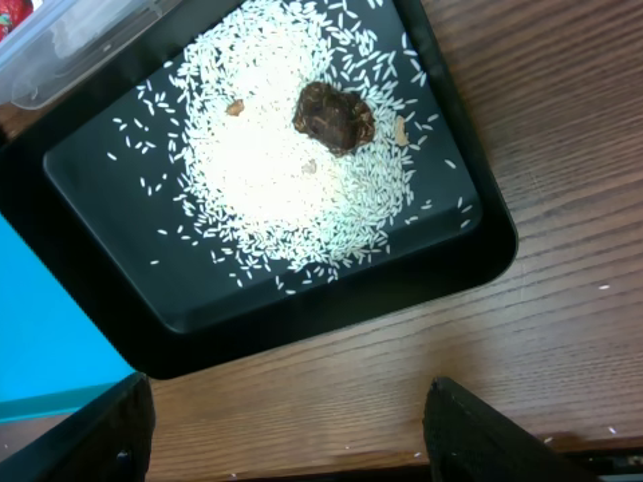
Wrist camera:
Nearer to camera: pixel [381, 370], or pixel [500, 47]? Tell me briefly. That's pixel [500, 47].
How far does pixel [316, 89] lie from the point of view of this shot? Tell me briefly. 22.4 centimetres or so.
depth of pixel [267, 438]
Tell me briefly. 38.4 centimetres, roughly.
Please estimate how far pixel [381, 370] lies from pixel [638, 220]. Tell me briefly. Around 18.1 centimetres.
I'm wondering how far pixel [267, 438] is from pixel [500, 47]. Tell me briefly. Just about 34.5 centimetres.
